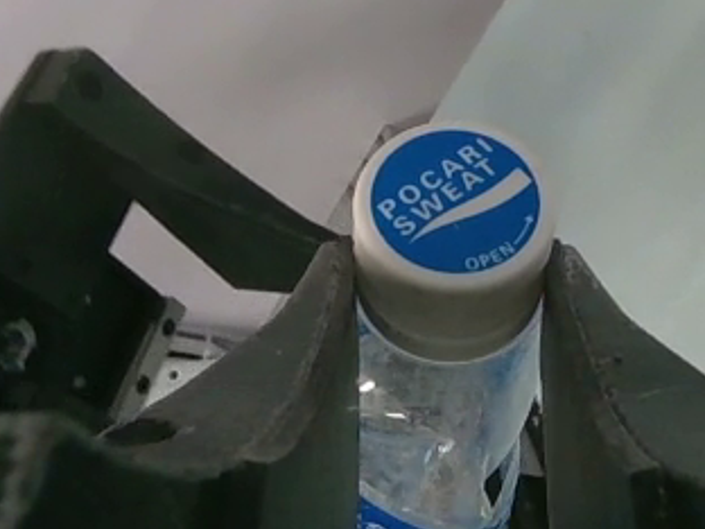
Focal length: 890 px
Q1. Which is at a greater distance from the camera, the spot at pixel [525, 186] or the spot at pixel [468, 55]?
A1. the spot at pixel [468, 55]

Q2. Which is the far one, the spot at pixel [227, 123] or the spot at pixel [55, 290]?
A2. the spot at pixel [227, 123]

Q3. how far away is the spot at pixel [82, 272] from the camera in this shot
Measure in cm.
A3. 27.2 cm

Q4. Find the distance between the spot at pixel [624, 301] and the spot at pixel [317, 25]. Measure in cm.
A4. 37.1 cm

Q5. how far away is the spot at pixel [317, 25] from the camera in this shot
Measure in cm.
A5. 72.5 cm

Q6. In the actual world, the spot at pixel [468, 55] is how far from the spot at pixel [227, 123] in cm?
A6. 22.0 cm

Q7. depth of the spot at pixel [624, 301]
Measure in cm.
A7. 48.7 cm

